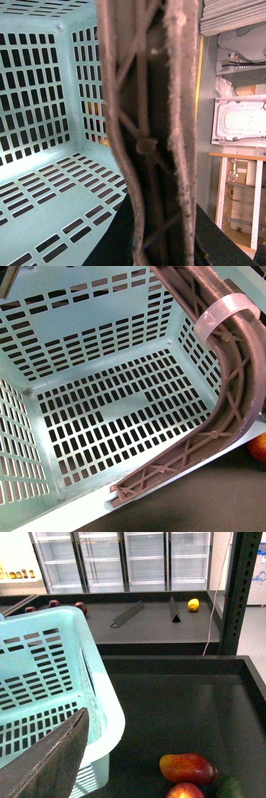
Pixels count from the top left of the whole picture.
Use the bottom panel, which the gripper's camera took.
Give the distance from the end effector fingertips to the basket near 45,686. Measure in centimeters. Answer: 41.6 cm.
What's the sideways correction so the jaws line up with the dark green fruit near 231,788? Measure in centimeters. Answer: Right 12.7 cm.
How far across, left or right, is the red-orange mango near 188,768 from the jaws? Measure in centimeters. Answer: Right 4.9 cm.
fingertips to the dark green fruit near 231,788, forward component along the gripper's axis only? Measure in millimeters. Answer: 174 mm.
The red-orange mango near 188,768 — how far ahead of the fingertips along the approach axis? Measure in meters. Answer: 0.220 m.
